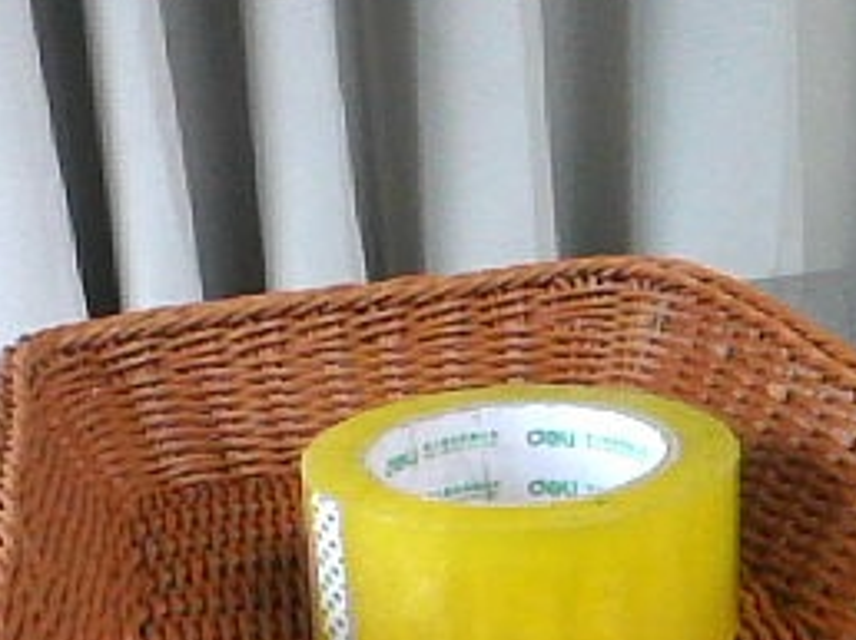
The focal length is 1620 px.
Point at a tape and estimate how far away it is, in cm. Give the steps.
Position in the image: (522, 548)
Edge pixels: (310, 550), (734, 550)
Size in the image = 734 - 310 = 424 px
True size: about 10.3 cm
Depth = focal length * true size / size in the image = 1620 * 10.3 / 424 = 39.4 cm
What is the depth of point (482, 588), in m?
0.370
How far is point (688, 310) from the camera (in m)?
0.537
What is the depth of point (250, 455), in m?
0.551
